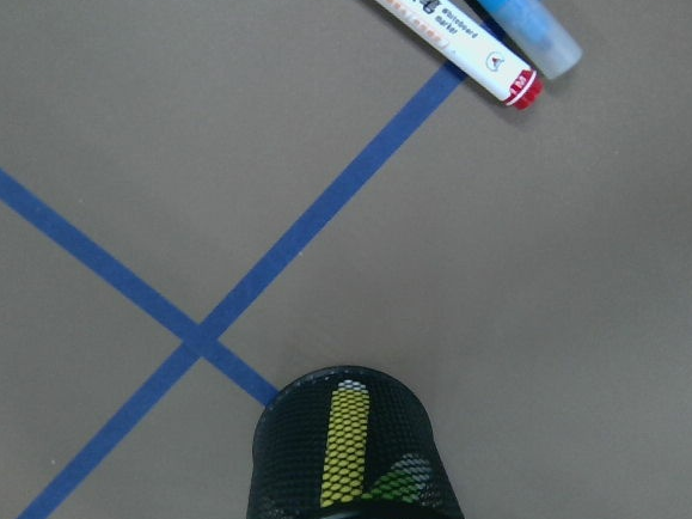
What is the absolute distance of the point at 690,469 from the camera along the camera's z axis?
0.268 m

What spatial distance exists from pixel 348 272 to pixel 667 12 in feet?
0.531

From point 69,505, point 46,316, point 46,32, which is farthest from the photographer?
point 69,505

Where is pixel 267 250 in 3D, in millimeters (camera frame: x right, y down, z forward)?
(-32, -4, 227)

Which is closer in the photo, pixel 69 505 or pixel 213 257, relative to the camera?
pixel 213 257

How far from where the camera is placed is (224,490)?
0.830ft

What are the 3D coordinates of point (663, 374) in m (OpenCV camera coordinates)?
(0.146, 0.053, 0.254)

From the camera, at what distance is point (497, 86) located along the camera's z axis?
207 mm

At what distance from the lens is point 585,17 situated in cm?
21.4

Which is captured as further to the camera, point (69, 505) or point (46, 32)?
point (69, 505)

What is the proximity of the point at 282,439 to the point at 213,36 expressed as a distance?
0.500 feet

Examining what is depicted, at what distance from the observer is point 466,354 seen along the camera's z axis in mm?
244

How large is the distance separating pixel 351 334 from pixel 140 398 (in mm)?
96

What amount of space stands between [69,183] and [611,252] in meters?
0.225

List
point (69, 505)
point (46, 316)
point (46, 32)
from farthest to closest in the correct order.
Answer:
point (69, 505) > point (46, 316) > point (46, 32)

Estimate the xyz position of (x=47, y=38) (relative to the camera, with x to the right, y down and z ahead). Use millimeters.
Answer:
(-110, -81, 201)

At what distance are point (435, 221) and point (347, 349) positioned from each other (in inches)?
2.63

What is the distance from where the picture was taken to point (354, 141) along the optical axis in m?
0.219

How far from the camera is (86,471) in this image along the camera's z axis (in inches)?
9.66

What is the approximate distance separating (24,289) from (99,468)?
0.086m

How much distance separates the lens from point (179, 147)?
0.214m

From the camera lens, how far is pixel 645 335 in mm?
248

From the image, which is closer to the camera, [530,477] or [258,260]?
[258,260]
